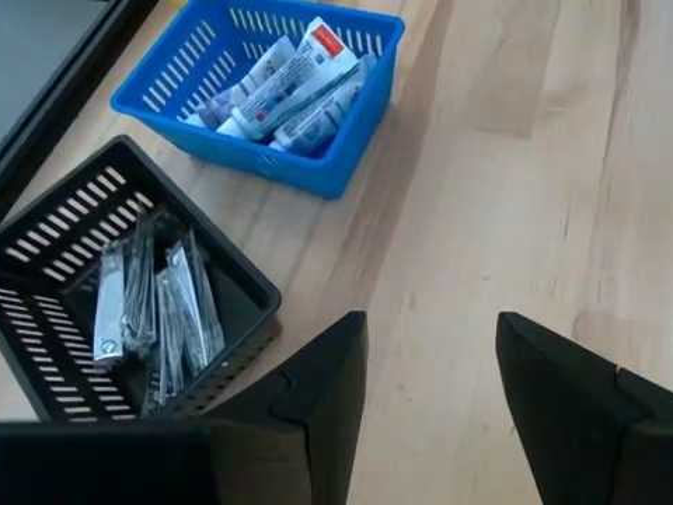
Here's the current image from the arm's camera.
**If the black bin at <27, 272> gets towed away from the middle of the image, which side goes first, right or left?**
left

**To drag the blue bin at <223, 32> toward the centre of the photo, which way should it be pulled, right or left?**
right

**Taking min over x of the image's centre point and the black bin at <27, 272>, which would be picked, the object or the centre?**
the object

